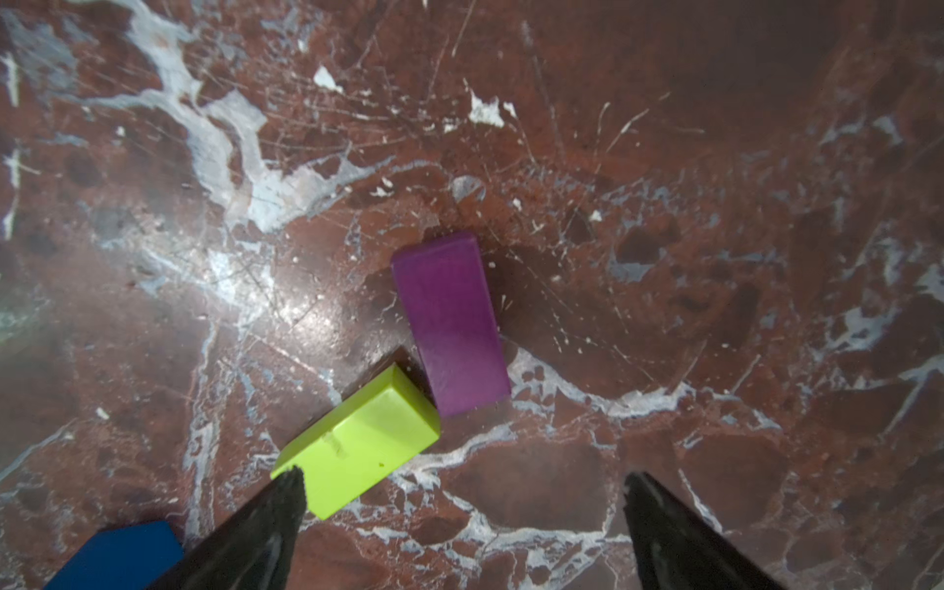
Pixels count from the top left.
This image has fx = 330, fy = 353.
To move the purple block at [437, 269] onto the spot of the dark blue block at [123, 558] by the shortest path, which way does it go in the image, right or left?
left
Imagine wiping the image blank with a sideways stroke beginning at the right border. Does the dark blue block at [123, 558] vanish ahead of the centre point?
no
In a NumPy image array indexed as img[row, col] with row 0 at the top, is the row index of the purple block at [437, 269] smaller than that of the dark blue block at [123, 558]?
yes
